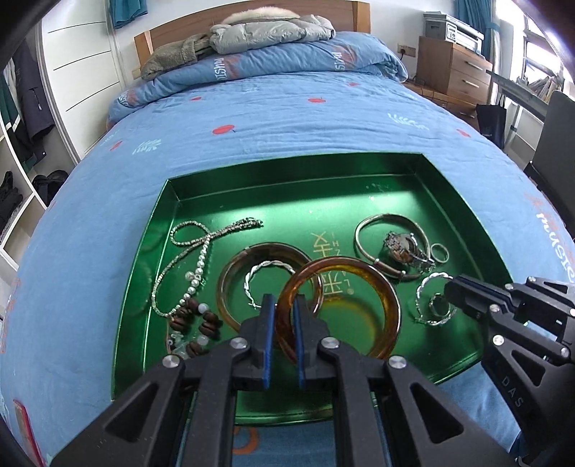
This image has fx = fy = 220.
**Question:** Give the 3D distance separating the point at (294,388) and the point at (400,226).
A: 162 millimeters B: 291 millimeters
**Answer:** A

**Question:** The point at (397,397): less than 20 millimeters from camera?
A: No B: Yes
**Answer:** A

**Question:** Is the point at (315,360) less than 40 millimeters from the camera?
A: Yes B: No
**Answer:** B

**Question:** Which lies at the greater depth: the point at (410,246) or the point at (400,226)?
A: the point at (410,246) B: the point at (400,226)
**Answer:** B

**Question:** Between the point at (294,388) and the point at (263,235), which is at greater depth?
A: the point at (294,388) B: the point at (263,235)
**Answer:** B

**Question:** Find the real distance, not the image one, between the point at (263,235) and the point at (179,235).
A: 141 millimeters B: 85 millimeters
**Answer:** B

